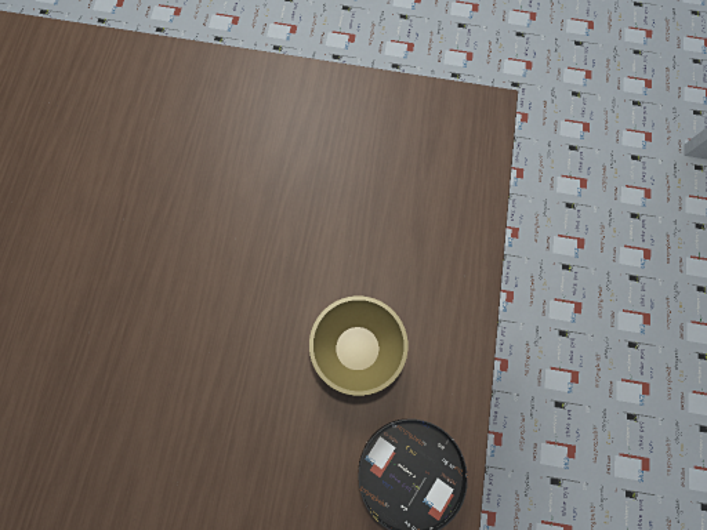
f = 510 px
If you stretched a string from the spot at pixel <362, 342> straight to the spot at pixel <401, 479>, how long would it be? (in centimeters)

about 17 cm

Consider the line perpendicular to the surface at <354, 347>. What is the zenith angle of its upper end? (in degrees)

about 0 deg

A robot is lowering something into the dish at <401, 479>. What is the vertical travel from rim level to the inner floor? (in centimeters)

about 2 cm

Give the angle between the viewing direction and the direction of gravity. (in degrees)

about 15 deg

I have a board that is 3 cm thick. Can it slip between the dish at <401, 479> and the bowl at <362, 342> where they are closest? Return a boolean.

true

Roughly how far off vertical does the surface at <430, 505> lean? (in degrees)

about 90 deg

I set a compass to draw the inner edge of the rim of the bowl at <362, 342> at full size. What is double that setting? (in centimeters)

about 11 cm

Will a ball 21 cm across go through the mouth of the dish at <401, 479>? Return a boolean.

false

